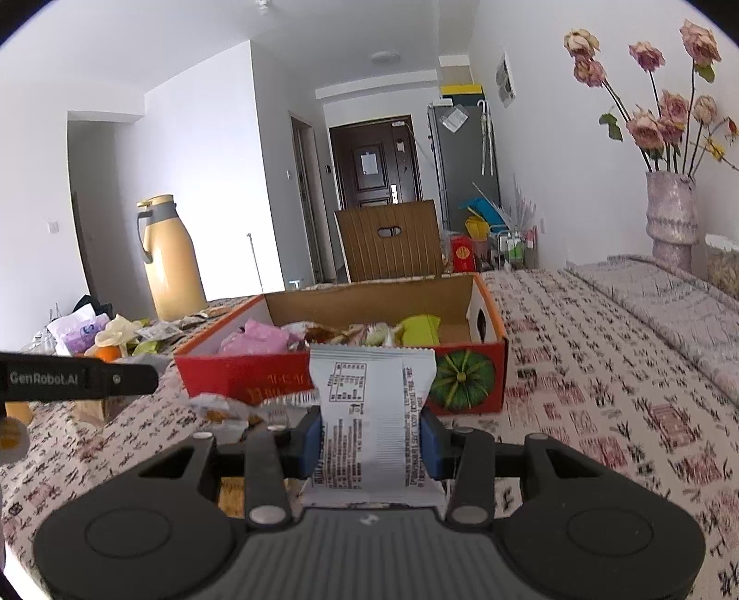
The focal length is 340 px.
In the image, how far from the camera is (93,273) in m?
3.250

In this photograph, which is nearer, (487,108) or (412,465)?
(412,465)

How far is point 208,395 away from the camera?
0.284 m

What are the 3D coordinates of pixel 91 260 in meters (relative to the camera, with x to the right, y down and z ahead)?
(-3.500, -0.923, 3.173)

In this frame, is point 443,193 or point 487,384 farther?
point 443,193

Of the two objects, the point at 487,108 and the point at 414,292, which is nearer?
the point at 414,292

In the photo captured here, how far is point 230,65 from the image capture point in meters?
2.199

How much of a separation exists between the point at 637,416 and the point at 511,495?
0.147m

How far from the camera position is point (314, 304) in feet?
1.684

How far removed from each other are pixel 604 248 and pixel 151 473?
1.383m

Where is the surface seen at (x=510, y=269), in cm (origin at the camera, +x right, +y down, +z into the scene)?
(87.6, -40.6, 202.1)

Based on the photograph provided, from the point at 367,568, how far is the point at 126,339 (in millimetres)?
654

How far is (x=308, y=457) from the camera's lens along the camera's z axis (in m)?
0.098

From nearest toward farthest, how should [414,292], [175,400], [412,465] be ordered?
1. [412,465]
2. [175,400]
3. [414,292]

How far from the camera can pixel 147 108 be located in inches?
94.70

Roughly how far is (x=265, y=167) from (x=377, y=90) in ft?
8.166

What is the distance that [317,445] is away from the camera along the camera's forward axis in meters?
0.113

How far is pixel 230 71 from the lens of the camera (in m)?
2.226

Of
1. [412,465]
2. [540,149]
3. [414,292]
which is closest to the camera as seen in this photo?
[412,465]

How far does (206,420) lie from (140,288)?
382.4 centimetres

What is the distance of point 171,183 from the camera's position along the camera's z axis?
2.710 meters

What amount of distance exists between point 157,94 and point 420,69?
124.76 inches

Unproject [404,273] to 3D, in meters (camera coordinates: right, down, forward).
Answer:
(0.129, -0.232, 1.312)
